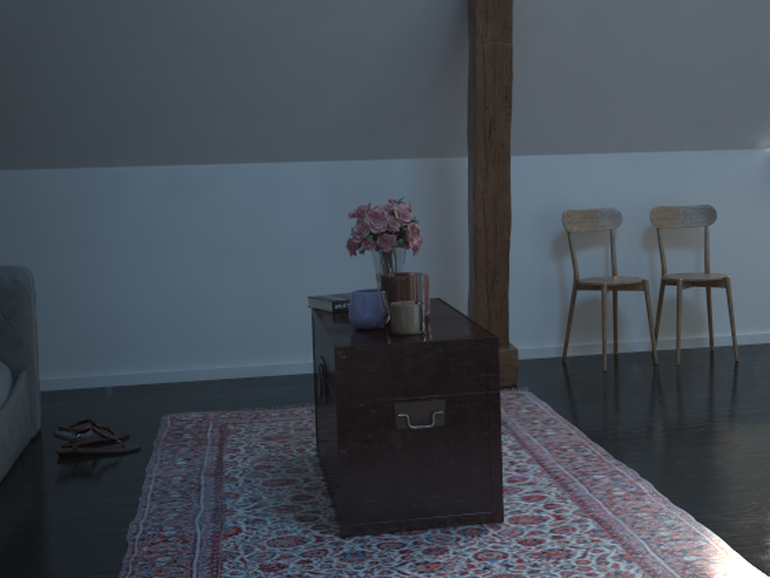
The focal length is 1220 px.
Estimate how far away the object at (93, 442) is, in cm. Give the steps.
Endpoints: (57, 449), (140, 446)
Actual size ≈ 27.8 cm
Apparent size = sqrt((140 - 57)^2 + (449 - 446)^2) = 83 px
Depth = focal length * actual size / apparent size = 1220 * 27.8 / 83 = 408.6 cm
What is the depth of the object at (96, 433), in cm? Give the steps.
Endpoints: (59, 439), (128, 434)
Actual size ≈ 23.9 cm
Apparent size = sqrt((128 - 59)^2 + (439 - 434)^2) = 69 px
Depth = focal length * actual size / apparent size = 1220 * 23.9 / 69 = 422.6 cm
